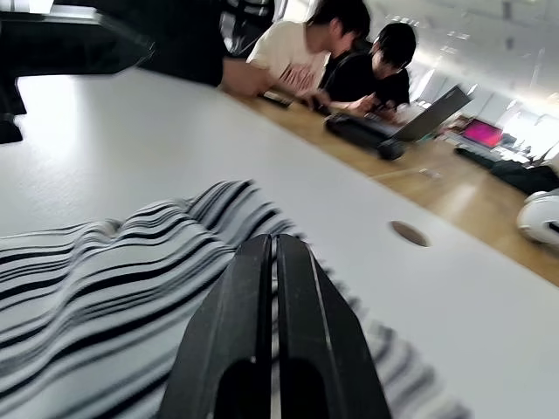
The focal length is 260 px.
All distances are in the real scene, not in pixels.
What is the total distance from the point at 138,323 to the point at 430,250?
313 millimetres

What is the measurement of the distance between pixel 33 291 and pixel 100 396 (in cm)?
6.6

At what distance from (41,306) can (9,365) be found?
0.092ft

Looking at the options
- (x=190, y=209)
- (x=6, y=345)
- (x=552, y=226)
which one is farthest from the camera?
(x=552, y=226)

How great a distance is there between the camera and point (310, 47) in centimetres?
105.9

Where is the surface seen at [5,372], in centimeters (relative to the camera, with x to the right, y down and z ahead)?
(-10.9, 5.9, 10.2)

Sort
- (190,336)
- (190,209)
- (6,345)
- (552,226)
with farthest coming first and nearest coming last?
1. (552,226)
2. (190,209)
3. (6,345)
4. (190,336)

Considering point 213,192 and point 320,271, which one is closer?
point 320,271

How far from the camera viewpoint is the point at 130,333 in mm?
125

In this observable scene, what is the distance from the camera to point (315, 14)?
1.022 m

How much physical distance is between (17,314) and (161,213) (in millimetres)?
98

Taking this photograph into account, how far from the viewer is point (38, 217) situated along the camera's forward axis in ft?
0.570

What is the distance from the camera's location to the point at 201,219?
0.695 feet

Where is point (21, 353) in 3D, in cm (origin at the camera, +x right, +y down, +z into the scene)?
(-10.8, 5.4, 10.9)

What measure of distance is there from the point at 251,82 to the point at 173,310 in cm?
72.4

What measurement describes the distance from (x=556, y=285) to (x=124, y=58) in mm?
574

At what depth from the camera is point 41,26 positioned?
0.123 metres

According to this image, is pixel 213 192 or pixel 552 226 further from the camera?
pixel 552 226

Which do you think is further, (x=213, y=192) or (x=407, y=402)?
(x=213, y=192)

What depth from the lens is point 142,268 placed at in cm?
15.2

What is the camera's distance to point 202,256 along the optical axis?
0.172 meters

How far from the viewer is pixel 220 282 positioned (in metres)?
0.071

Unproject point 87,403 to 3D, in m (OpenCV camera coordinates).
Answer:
(-0.074, 0.070, 0.102)
